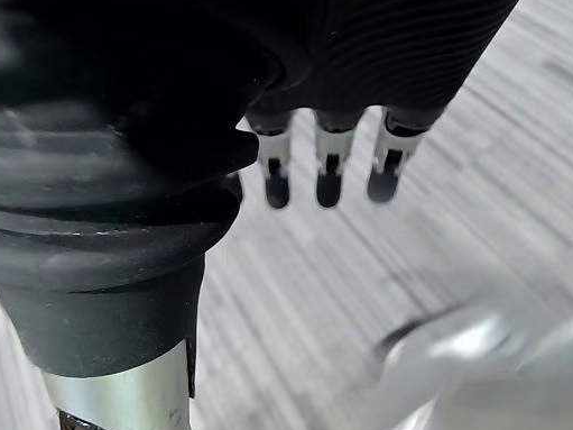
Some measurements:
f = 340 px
Find the real distance, not the image one, between the surface at 125,284 and the surface at 239,268.
[a] 62.0 cm
[b] 119.0 cm
a
Find the real distance, not the image one, between the surface at 468,212 and the surface at 237,274.
[a] 30.8 cm
[b] 21.4 cm
[c] 14.8 cm
[d] 44.5 cm
d
Find the real distance, not the image one, between the surface at 16,428 and the surface at 459,64.
[a] 93.6 cm
[b] 47.3 cm
a
Need depth of the surface at 468,212 from the camera.
[a] 96.0 cm
[b] 61.7 cm
b
How much distance separates the camera from the surface at 239,268?
[a] 118.2 cm
[b] 38.0 cm
[c] 67.0 cm
c
Tell me: the surface at 459,64 or the surface at 399,277, which is nearer the camera?
[a] the surface at 399,277
[b] the surface at 459,64
b
Work out which of the surface at 237,274 and the surface at 125,284 is closer to the camera.
[a] the surface at 237,274
[b] the surface at 125,284
b
